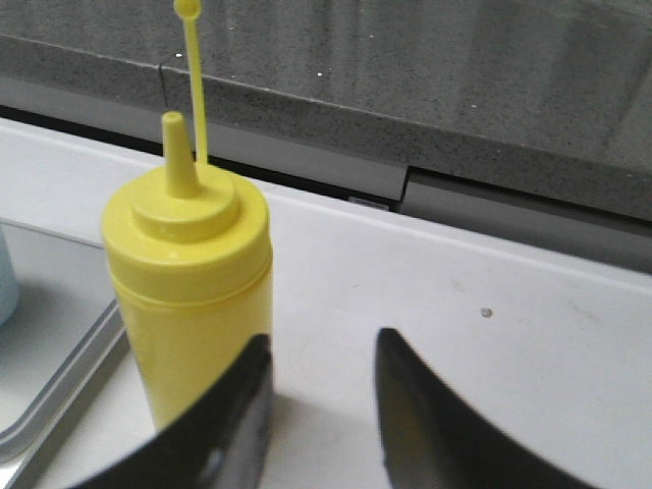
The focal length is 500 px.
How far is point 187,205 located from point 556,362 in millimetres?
288

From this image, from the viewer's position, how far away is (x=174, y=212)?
168 mm

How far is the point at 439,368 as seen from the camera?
33.6 cm

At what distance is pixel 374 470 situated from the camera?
0.920ft

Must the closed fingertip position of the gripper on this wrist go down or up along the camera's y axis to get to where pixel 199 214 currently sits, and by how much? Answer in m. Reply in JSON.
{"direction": "up", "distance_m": 0.038}

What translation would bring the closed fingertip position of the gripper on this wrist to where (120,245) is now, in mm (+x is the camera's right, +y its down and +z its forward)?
(-71, -28, 52)

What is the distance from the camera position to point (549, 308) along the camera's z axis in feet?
1.259

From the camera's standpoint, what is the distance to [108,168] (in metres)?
0.476

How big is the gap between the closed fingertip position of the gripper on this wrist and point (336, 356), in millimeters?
226

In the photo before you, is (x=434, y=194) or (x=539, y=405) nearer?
(x=539, y=405)

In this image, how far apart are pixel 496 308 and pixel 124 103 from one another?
1.247 ft

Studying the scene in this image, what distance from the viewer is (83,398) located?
11.28 inches

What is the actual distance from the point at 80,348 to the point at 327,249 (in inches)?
7.82

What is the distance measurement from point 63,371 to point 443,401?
253 millimetres

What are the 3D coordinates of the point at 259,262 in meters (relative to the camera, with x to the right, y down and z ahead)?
(-0.024, 0.011, 0.186)

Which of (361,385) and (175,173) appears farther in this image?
(361,385)

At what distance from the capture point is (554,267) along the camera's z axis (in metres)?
0.419

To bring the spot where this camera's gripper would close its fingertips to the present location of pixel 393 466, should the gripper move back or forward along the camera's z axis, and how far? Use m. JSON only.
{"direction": "back", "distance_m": 0.021}

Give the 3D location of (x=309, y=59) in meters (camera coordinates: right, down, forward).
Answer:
(-0.013, -0.161, 0.469)

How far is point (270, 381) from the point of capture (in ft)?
0.325

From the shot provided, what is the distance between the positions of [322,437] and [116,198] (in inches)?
7.29

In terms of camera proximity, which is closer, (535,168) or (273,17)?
(535,168)

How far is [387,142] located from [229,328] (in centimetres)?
26.1

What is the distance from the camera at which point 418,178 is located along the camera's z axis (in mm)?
445

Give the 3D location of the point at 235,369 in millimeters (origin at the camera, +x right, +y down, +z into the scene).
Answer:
(-16, 26, 95)

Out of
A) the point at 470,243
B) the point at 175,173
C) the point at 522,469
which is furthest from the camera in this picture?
the point at 470,243

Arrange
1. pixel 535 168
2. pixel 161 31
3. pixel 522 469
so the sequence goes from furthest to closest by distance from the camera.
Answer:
pixel 161 31
pixel 535 168
pixel 522 469
